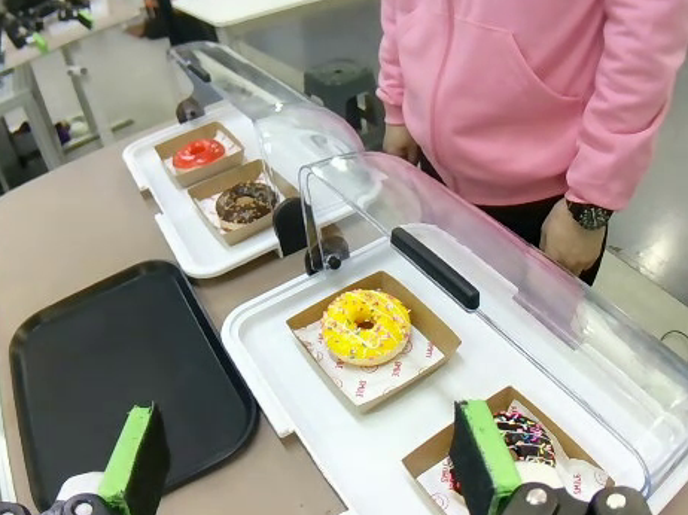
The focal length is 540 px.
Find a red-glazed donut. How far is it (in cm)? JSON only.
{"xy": [201, 152], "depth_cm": 84.1}
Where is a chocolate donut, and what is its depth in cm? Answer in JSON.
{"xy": [244, 203], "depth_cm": 73.9}
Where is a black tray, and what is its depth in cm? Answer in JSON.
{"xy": [131, 341], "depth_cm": 62.6}
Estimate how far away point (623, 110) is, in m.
0.463
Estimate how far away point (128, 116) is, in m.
2.627
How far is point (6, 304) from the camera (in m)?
0.719
